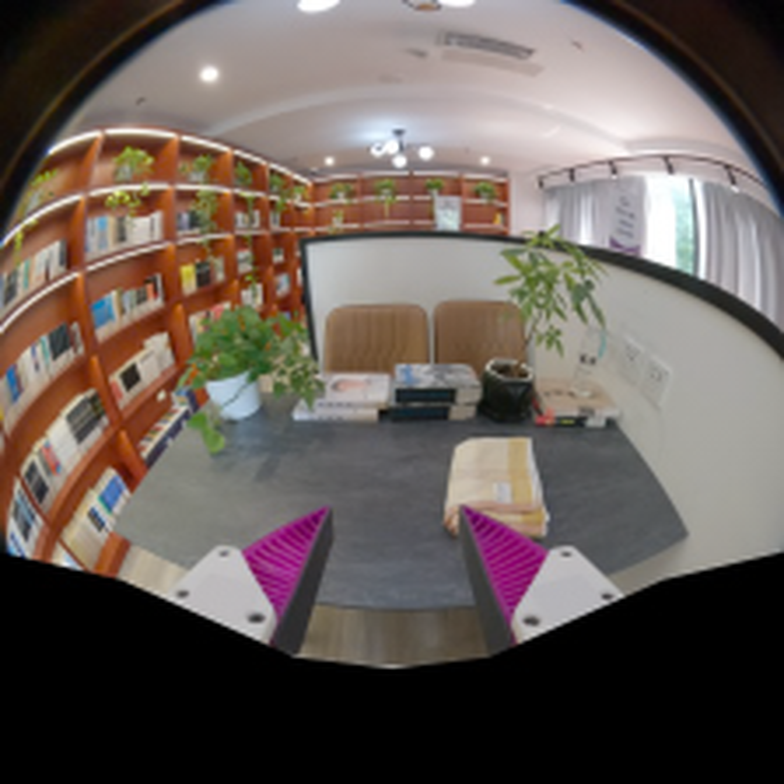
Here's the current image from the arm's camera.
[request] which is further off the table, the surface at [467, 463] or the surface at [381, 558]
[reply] surface at [467, 463]
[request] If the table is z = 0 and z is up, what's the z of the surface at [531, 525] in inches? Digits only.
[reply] 1.1
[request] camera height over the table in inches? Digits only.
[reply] 16.6
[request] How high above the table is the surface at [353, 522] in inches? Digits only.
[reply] 0.0
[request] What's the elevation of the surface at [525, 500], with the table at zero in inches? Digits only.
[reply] 1.7
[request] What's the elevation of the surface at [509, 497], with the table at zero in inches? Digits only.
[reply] 1.7
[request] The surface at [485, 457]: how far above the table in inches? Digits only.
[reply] 2.0
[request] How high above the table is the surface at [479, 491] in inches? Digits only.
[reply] 1.4
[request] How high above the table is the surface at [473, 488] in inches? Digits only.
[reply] 1.5
